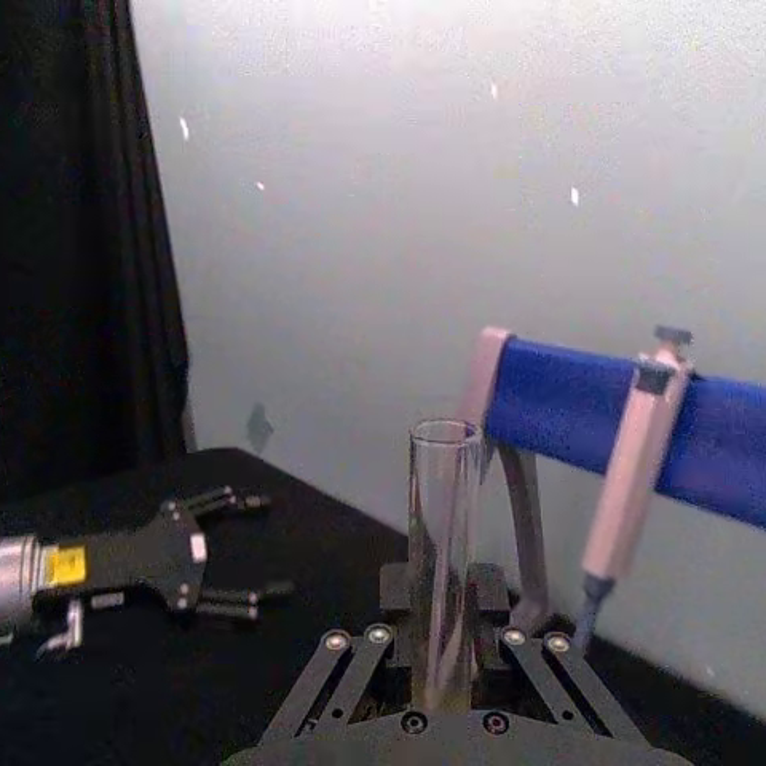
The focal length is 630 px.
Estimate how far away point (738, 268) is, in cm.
40.8
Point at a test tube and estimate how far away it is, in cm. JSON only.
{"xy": [436, 602], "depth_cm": 14.2}
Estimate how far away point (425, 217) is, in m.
0.591
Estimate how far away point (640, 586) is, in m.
0.505
